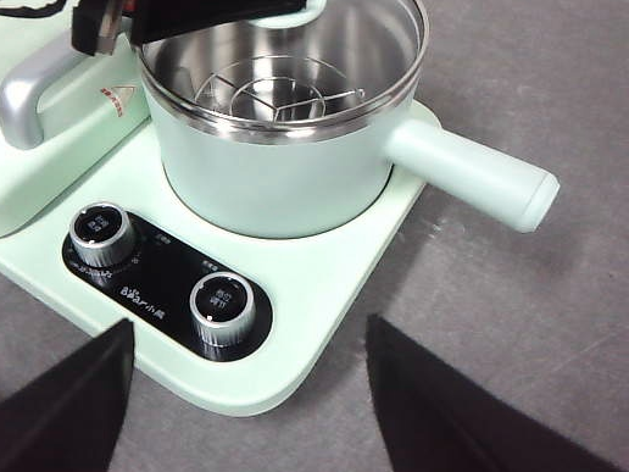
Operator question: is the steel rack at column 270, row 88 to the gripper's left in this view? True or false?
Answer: false
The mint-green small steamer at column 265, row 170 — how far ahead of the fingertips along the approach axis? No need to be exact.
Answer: 16 cm
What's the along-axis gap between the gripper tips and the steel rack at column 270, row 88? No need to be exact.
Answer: 26 cm
